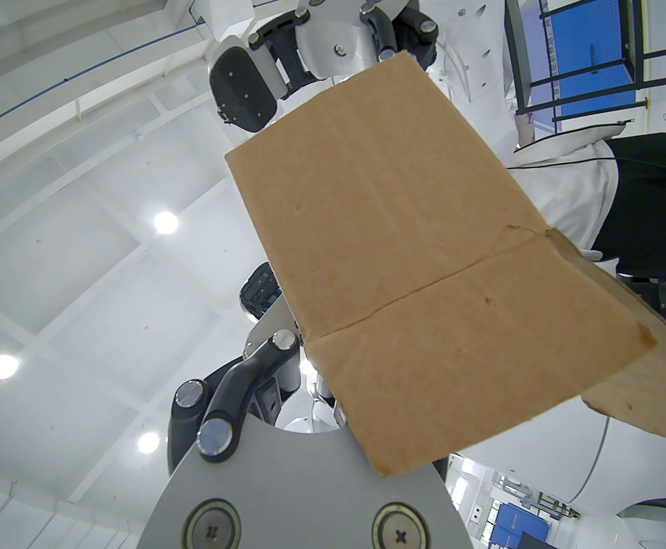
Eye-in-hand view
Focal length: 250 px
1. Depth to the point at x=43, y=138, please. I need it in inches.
118.5 in
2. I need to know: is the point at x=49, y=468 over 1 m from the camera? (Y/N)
Y
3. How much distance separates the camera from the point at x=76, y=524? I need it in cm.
324.3 cm
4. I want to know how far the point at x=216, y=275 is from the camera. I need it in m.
4.457 m
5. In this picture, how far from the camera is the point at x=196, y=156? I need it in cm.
414.7 cm
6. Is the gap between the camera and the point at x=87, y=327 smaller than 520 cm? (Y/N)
Y
